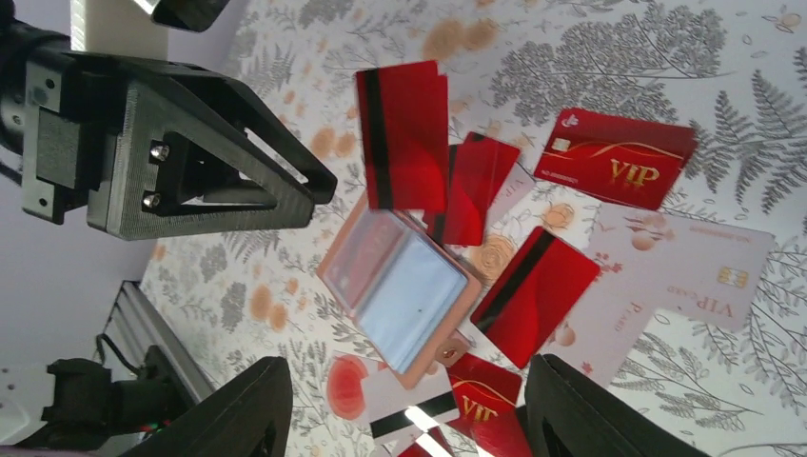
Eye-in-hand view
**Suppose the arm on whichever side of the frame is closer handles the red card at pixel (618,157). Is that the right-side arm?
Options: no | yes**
yes

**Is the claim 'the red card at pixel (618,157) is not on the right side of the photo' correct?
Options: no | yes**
no

